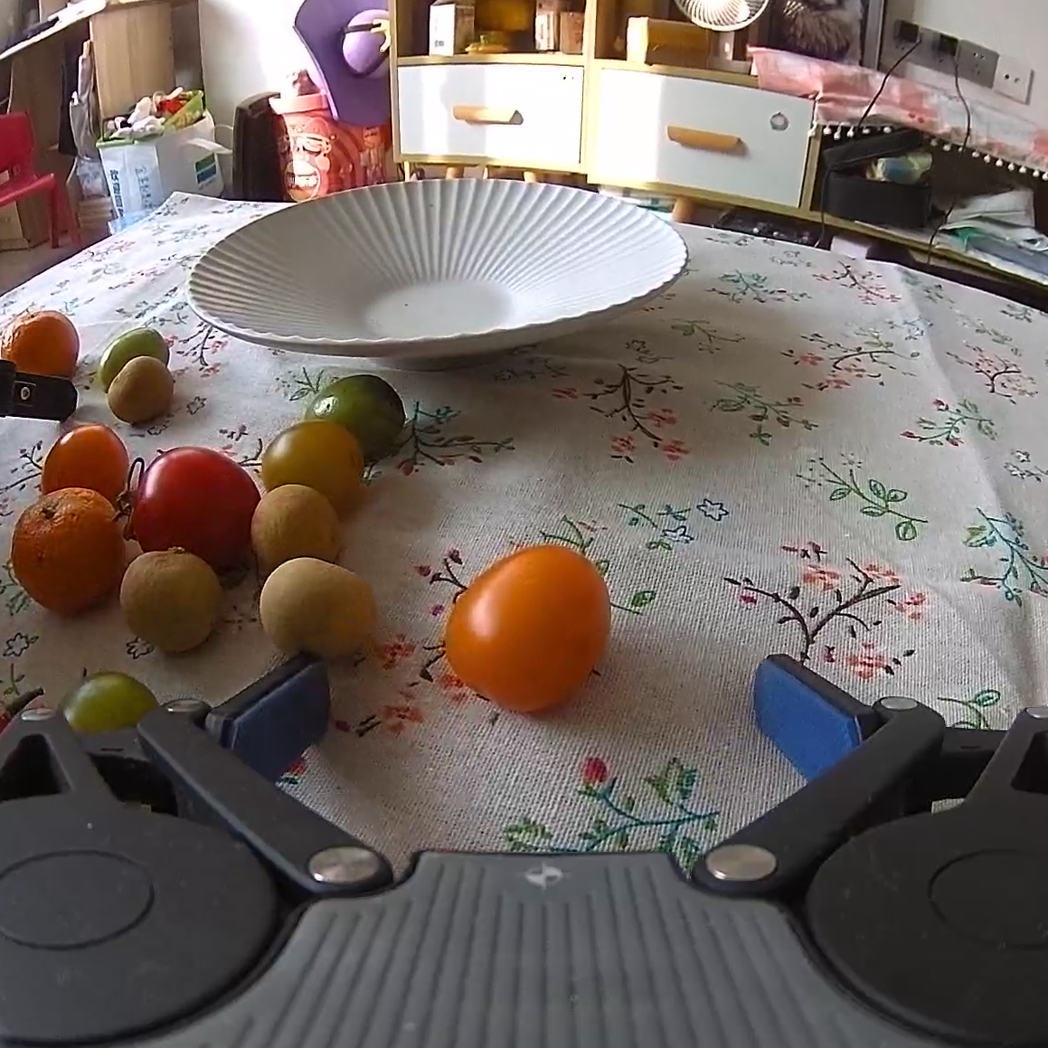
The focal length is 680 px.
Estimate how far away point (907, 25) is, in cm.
87.9
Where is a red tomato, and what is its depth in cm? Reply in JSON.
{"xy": [196, 498], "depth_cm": 16.0}
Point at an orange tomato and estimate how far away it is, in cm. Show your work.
Pixel: (528, 629)
Opposite edges: (472, 688), (594, 566)
Size in the image = sqrt((594 - 472)**2 + (688 - 566)**2) = 173 px
True size ~ 3.6 cm
Depth = focal length * true size / size in the image = 680 * 3.6 / 173 = 14.2 cm
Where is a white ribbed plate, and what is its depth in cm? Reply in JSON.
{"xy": [433, 270], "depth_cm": 31.2}
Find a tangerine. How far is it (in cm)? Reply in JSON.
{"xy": [66, 555], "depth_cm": 14.8}
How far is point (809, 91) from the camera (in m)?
0.855
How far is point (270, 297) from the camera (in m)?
0.255
